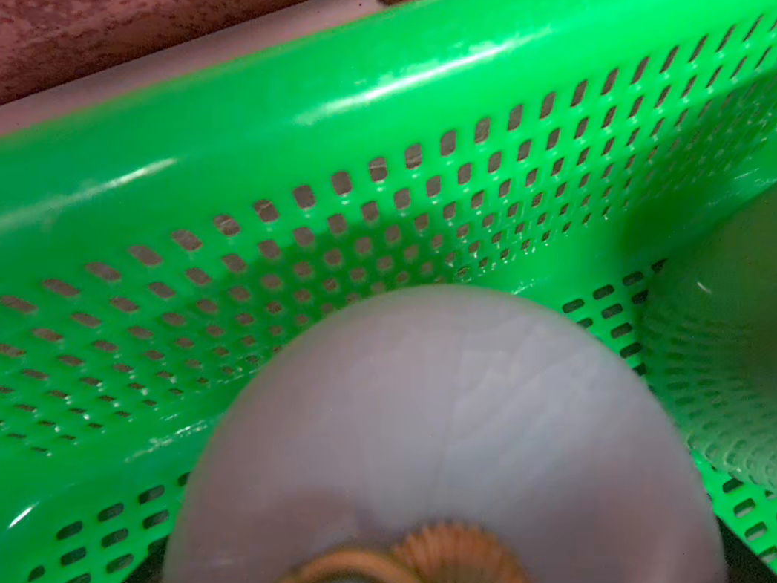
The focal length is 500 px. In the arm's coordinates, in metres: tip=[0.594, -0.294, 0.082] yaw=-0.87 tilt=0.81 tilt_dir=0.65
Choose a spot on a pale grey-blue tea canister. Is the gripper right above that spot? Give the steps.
Pale grey-blue tea canister: pixel (432, 413)
Where the gripper would land: (446, 521)
Offset right in the picture ≈ -0.004 m
Offset up in the picture ≈ 0.017 m
Picture right, in the arm's axes = (cos(yaw), sin(yaw)) = (cos(-0.87), sin(-0.87)) = (0.645, -0.764)
Picture up, in the arm's axes = (-sin(yaw), cos(yaw)) = (0.764, 0.645)
Move = offset right × picture right + offset up × picture up = -0.004 × (0.645, -0.764) + 0.017 × (0.764, 0.645) = (0.010, 0.014) m
New position = tip + move = (0.594, -0.294) + (0.010, 0.014) = (0.604, -0.280) m
Length of the move = √(0.010² + 0.014²) = 0.017 m
Lined up (within 0.02 m)? 0.017 < 0.02, so yes
